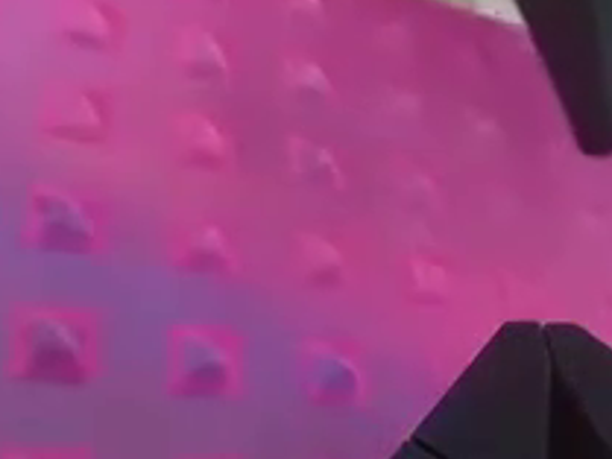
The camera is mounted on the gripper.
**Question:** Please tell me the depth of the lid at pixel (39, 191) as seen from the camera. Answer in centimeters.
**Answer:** About 11.4 centimeters from the camera.

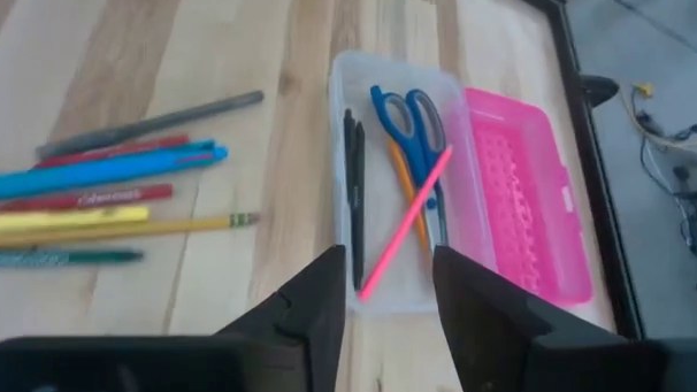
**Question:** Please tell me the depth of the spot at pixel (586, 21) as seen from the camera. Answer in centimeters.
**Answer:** About 261.1 centimeters from the camera.

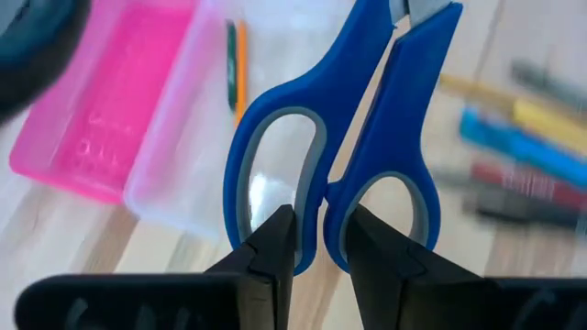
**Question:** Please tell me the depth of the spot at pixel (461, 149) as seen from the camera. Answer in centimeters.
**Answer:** About 22.0 centimeters from the camera.

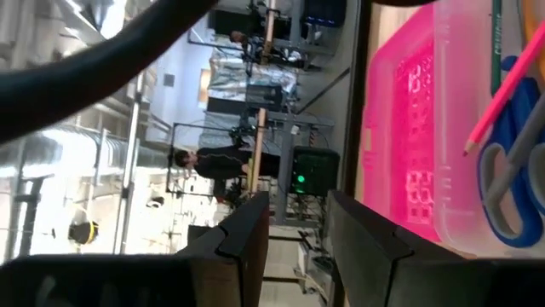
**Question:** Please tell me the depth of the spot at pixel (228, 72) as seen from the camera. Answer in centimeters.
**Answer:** About 403.2 centimeters from the camera.

